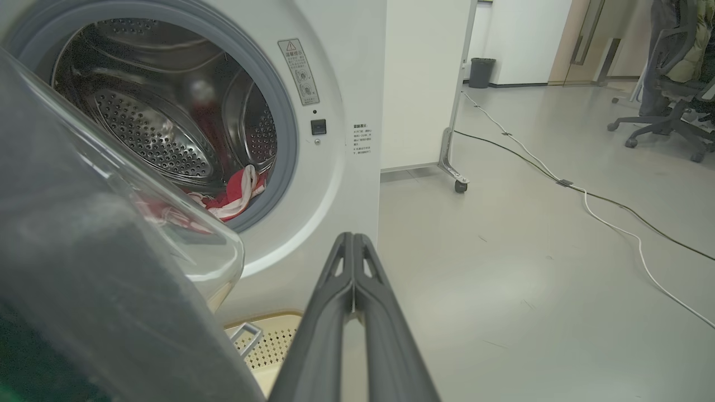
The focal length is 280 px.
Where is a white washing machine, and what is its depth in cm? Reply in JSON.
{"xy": [304, 45], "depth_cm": 32.1}
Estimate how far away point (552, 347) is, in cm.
57.9
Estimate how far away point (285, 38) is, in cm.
31.1
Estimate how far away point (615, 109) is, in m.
2.294
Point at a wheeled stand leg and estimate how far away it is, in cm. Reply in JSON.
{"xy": [460, 180], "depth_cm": 111.1}
